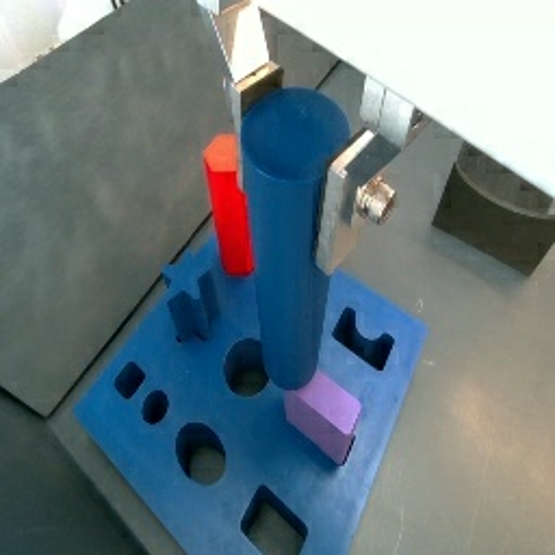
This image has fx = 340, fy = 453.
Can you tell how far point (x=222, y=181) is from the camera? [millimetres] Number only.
275
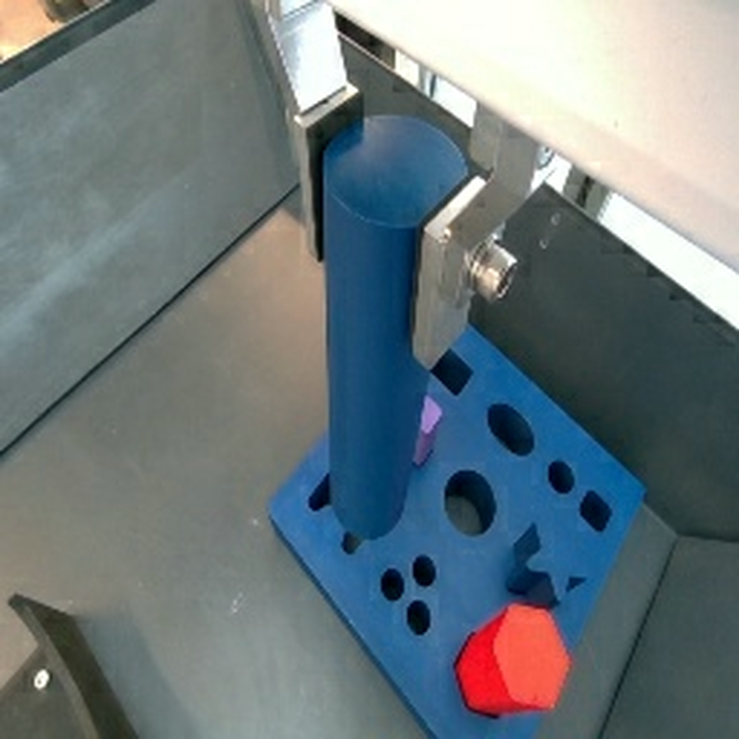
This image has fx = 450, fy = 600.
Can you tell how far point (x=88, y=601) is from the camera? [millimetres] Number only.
388
